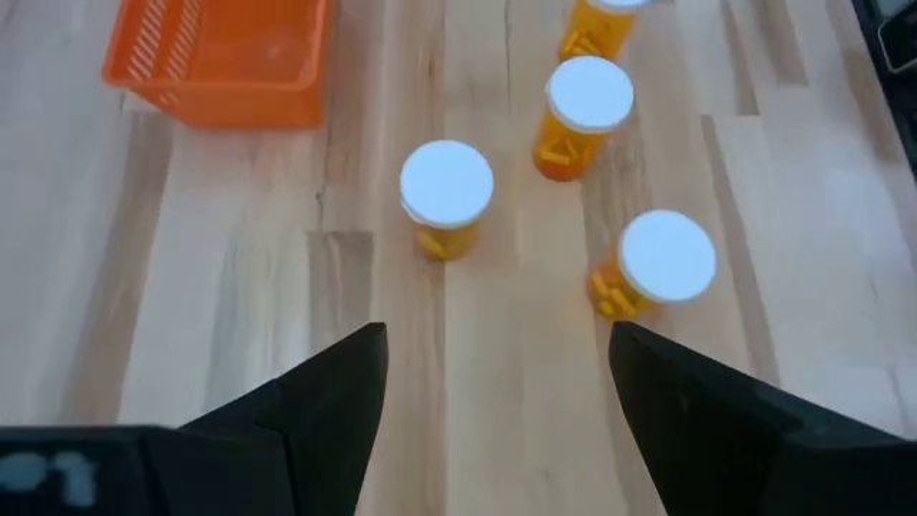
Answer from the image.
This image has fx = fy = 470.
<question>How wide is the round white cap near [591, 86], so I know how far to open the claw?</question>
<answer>1.8 in.</answer>
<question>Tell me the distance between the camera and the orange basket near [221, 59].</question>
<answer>12.4 in.</answer>
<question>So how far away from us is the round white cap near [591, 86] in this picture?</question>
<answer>9.6 in.</answer>
